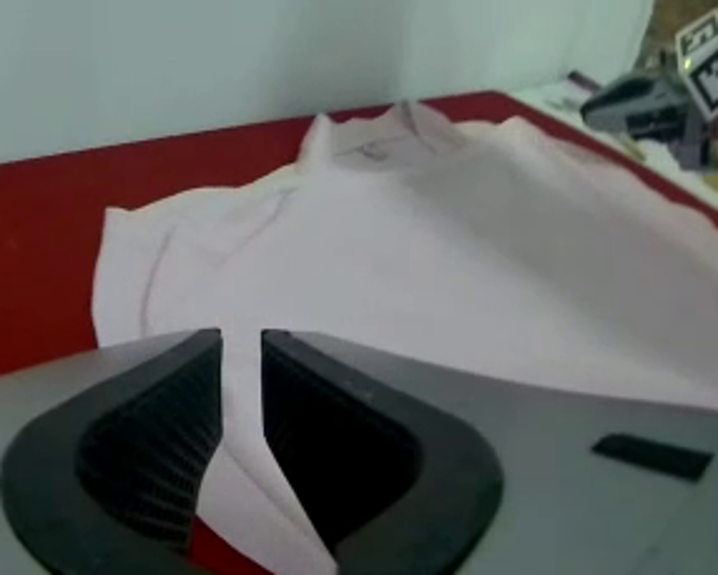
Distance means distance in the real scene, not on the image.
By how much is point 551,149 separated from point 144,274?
1.696 ft

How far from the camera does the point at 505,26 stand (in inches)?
24.83

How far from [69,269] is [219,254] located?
8.9 cm

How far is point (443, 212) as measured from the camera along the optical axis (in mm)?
316

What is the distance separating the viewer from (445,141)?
441 mm

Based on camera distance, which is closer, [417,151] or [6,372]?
[6,372]

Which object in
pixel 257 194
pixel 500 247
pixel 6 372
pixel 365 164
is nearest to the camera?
pixel 6 372

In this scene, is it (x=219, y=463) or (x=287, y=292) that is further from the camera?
(x=287, y=292)

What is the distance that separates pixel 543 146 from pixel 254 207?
1.407 feet

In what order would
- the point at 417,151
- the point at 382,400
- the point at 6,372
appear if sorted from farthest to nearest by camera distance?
the point at 417,151, the point at 6,372, the point at 382,400

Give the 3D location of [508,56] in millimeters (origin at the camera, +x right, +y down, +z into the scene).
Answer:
(338, -444, 702)

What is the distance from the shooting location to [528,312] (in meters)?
0.256

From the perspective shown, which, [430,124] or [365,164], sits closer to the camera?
[365,164]

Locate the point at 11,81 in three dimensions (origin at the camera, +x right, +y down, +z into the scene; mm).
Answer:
(-241, -129, 165)

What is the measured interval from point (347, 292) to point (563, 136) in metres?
0.585

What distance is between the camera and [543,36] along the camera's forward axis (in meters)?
0.792

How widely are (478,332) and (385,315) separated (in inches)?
2.18

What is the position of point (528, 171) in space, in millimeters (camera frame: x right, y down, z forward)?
(197, -119, 427)

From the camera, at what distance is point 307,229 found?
240 mm

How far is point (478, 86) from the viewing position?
681 millimetres

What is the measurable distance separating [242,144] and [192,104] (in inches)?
2.43

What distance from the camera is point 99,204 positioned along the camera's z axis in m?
0.216

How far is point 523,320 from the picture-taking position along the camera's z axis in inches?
9.81
